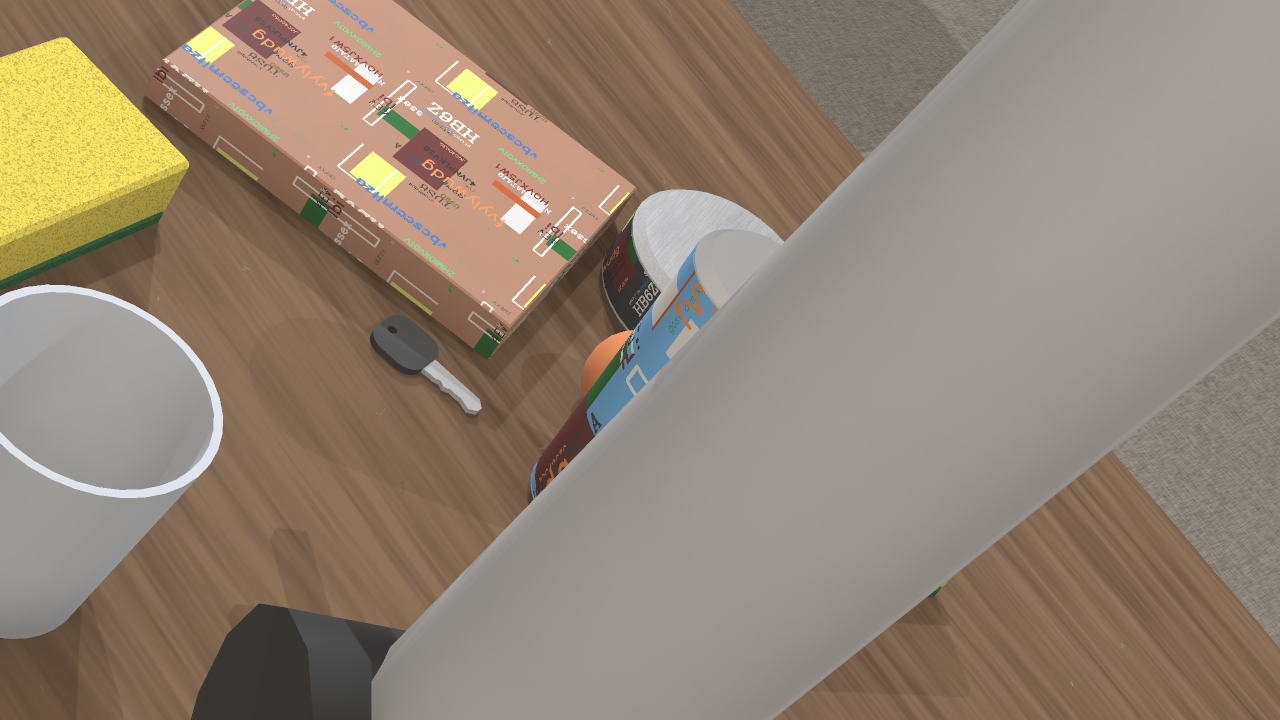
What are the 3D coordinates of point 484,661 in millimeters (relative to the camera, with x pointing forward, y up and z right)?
(627, -72, -37)

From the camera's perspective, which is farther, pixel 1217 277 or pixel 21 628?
pixel 21 628

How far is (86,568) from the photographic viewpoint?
79.8cm

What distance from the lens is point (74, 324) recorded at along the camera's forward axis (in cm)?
81.8

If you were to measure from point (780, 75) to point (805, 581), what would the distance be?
2.427 feet

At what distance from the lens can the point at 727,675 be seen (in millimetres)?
585

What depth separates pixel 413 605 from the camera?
0.920 m

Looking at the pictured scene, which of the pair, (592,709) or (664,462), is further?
(592,709)

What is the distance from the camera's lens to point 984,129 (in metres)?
0.484

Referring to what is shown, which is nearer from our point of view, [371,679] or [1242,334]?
[1242,334]

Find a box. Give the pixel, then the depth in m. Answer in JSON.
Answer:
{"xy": [397, 153], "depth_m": 1.049}

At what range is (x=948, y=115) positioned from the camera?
49.8cm

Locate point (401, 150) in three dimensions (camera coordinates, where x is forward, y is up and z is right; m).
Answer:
(1.052, 0.084, -0.095)

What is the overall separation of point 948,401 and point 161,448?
1.252ft

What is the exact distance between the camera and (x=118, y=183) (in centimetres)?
93.9

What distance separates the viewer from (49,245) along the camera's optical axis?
0.923m

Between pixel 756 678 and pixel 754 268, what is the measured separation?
0.346m

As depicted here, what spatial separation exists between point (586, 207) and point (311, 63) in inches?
4.99
